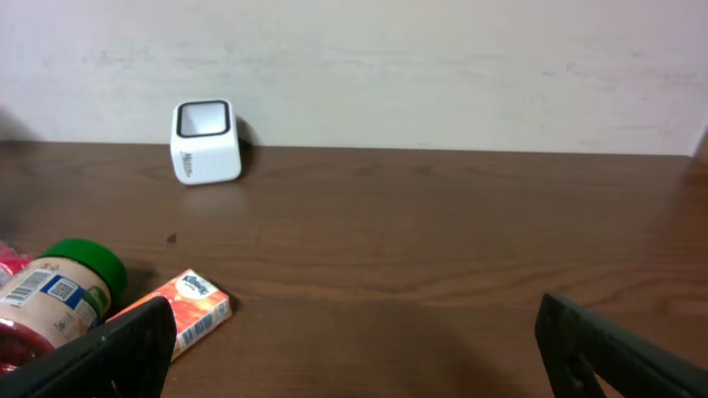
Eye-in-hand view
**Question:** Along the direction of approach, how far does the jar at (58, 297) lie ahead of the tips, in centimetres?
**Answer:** 11.6 cm

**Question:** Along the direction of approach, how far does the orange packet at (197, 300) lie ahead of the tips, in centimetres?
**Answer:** 14.9 cm

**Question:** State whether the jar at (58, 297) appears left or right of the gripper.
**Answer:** left

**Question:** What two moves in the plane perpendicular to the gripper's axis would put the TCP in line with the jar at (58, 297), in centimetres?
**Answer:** 19.8 cm to the left, 9.0 cm down

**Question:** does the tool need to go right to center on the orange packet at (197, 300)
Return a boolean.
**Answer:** false

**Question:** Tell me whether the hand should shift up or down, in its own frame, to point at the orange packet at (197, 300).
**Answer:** down

